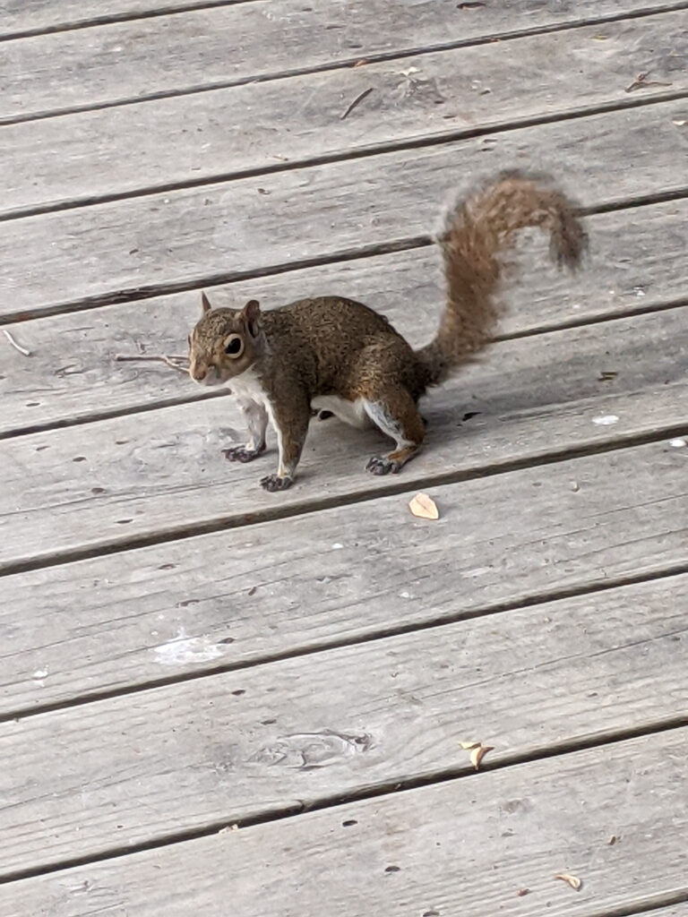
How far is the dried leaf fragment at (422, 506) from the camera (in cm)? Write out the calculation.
Endpoints: (408, 507), (437, 507)
Real size ≈ 3.7 cm
Size in the image = 437 - 408 = 29 px
Focal length ≈ 1750 px
Distance from the camera = focal length * real size / size in the image = 1750 * 3.7 / 29 = 223.3 cm
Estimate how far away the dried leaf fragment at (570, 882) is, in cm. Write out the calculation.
Endpoints: (556, 874), (582, 888)
Real size ≈ 3.0 cm
Size in the image = sqrt((582 - 556)^2 + (888 - 874)^2) = 30 px
Distance from the camera = focal length * real size / size in the image = 1750 * 3.0 / 30 = 175.0 cm
